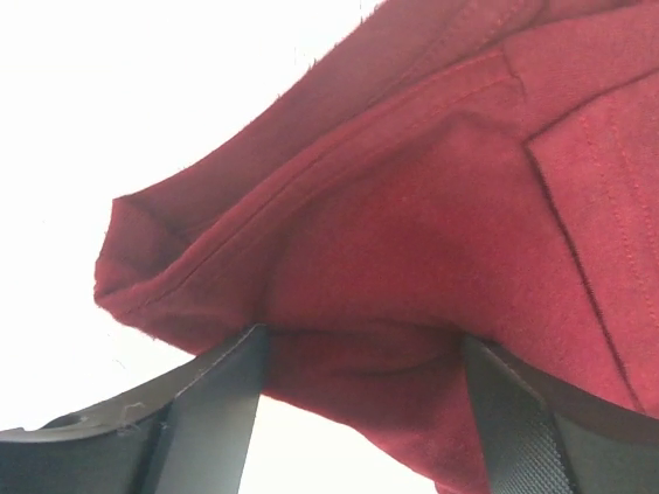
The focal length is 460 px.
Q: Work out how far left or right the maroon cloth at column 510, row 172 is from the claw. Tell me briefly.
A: Around 0.041 m to the right.
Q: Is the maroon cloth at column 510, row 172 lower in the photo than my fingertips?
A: No.
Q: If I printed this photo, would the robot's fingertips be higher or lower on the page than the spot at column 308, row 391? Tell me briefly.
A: The robot's fingertips are higher in the photo.
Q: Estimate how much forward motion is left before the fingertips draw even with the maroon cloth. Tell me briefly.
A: 0.022 m along the approach axis.
